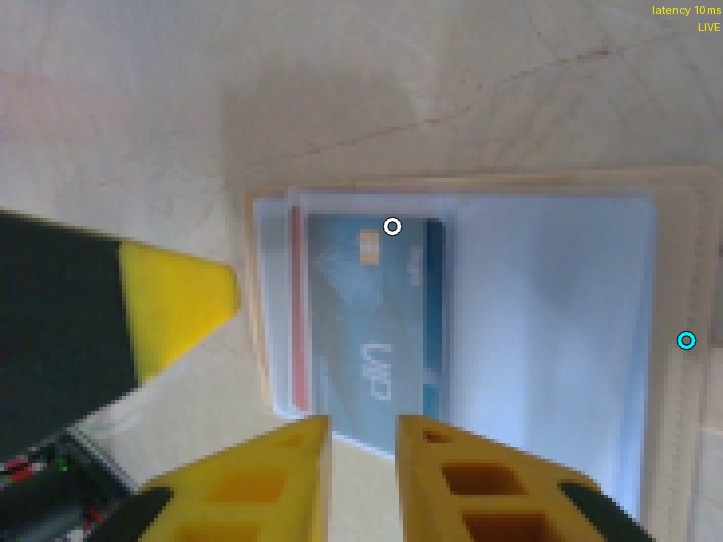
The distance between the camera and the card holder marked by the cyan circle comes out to 4.2 in.
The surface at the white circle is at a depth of 5.7 in.
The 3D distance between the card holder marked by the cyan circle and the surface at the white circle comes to 3.3 in.
